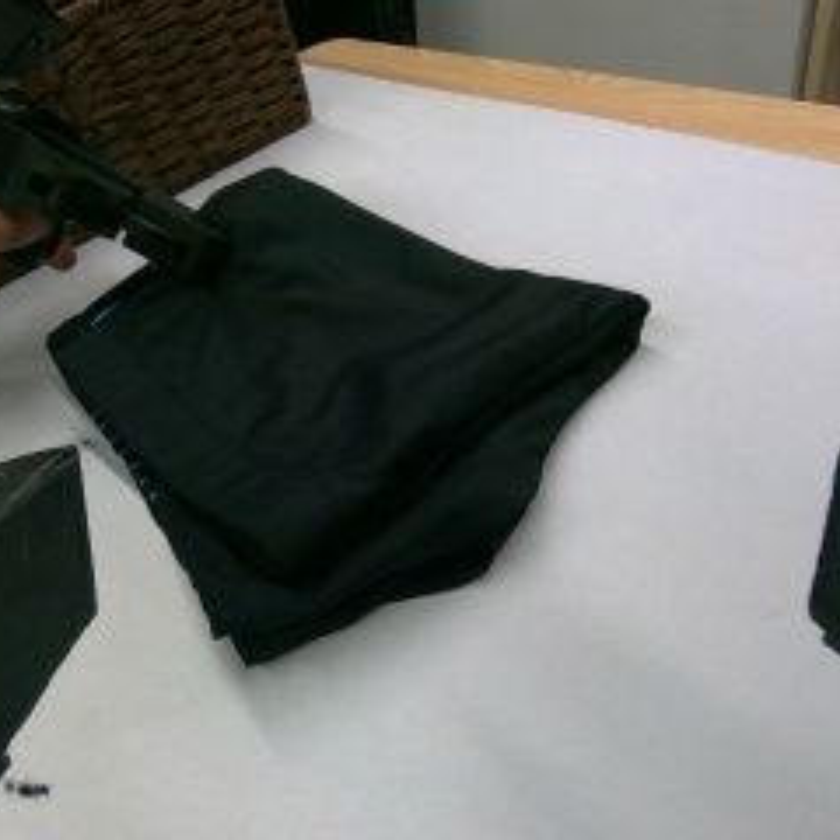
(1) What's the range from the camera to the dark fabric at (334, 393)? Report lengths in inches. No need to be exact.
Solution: 10 inches
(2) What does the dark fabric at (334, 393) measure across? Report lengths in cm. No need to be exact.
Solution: 16 centimetres
